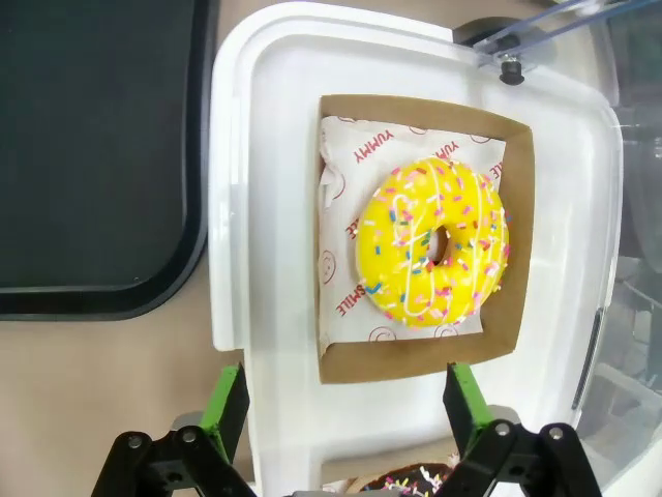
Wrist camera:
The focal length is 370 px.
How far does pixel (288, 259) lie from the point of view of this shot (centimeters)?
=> 19.5
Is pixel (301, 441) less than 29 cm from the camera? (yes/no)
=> Yes
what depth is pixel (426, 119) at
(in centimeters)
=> 19.2
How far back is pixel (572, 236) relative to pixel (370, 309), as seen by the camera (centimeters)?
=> 4.2
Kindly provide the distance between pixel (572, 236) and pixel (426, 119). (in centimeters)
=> 16.3
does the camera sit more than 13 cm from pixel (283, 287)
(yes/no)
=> Yes
